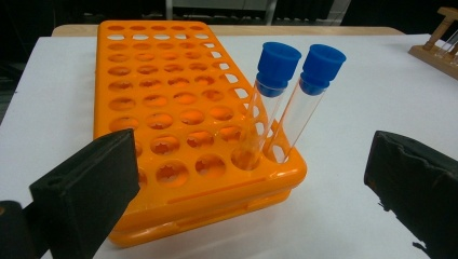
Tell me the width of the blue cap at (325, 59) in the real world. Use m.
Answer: 0.015
